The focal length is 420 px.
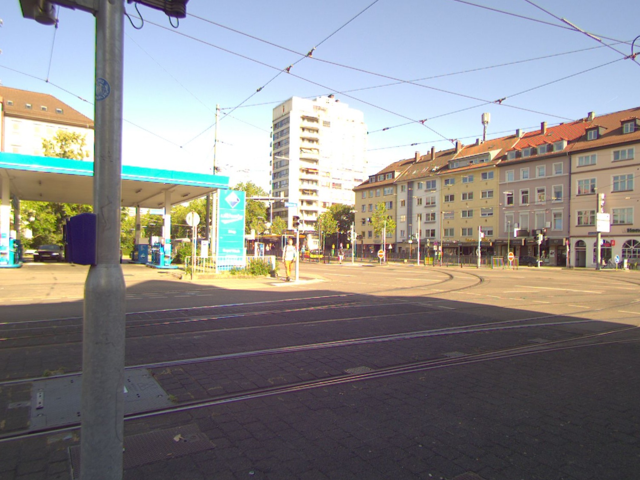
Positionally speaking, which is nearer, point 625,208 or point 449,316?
point 449,316

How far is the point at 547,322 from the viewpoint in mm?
8393

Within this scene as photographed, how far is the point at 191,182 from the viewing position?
22.9 m

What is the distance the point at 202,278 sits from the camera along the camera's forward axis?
55.0 feet

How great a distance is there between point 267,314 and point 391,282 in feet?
31.3

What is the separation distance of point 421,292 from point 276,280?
670 cm

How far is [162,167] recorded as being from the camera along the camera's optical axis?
71.5 ft

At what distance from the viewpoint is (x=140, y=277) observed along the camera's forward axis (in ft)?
53.1

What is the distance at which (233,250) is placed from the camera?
1972 centimetres

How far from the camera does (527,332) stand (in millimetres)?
7232

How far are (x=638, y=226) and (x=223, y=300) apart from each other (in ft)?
185

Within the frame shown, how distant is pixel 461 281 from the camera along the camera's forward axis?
17869mm

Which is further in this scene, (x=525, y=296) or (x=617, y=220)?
(x=617, y=220)

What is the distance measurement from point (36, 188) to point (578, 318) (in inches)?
1194

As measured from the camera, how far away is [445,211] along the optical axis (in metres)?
73.4

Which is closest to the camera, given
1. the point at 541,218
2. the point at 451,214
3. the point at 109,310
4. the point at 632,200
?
the point at 109,310

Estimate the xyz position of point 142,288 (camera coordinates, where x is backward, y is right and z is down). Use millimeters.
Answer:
(-13844, -6032, 1573)

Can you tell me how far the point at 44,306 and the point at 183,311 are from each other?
330 centimetres

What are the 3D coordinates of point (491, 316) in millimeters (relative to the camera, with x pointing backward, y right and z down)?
(-8757, 3432, 1493)

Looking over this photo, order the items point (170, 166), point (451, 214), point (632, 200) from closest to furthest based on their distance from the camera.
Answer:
point (170, 166), point (632, 200), point (451, 214)

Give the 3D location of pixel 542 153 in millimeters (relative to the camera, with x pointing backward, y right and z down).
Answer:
(-60015, 30158, -11258)

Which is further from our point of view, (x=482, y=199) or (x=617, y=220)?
(x=482, y=199)

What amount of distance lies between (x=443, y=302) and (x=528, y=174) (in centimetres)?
5820
